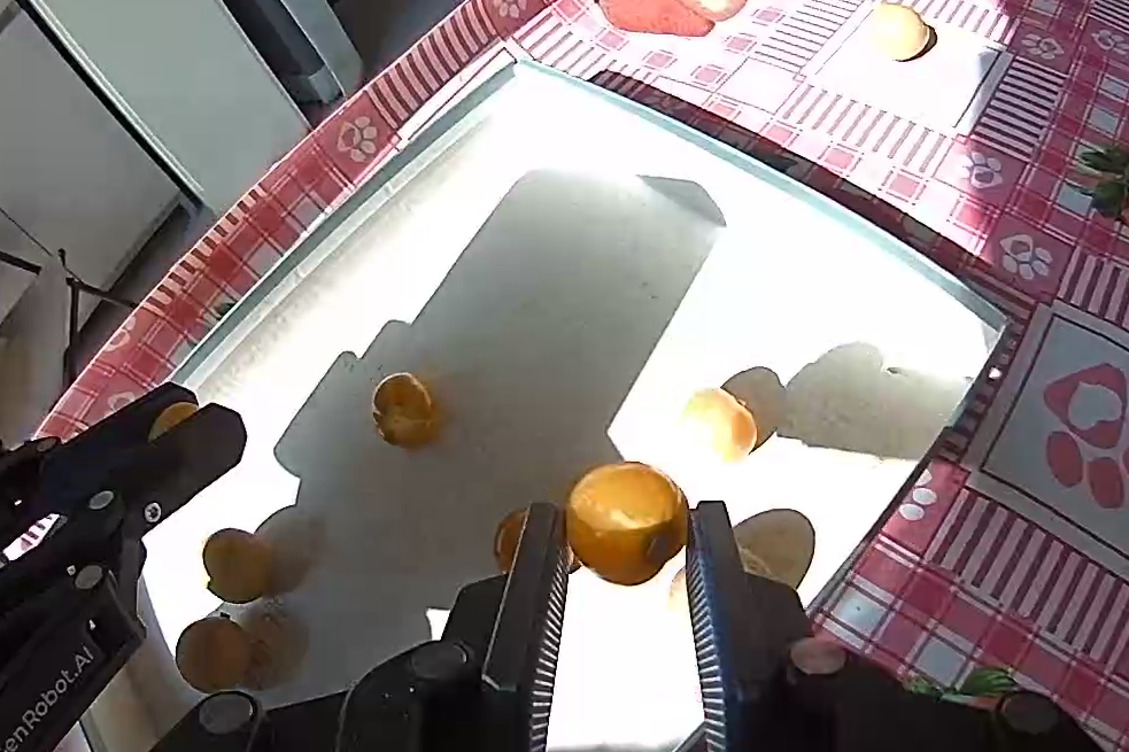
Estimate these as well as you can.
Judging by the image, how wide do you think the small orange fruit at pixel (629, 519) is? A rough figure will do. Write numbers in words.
two centimetres
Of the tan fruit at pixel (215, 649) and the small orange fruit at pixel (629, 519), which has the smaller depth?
the small orange fruit
